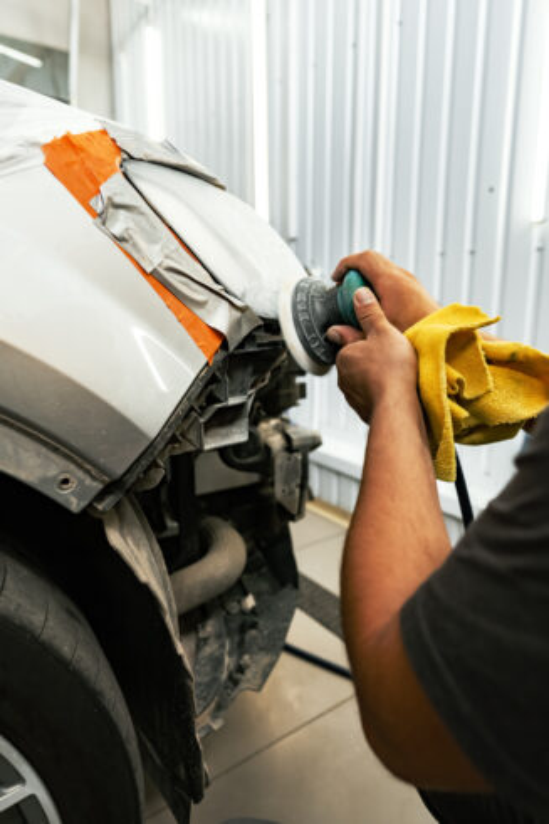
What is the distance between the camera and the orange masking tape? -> Approx. 0.872 meters.
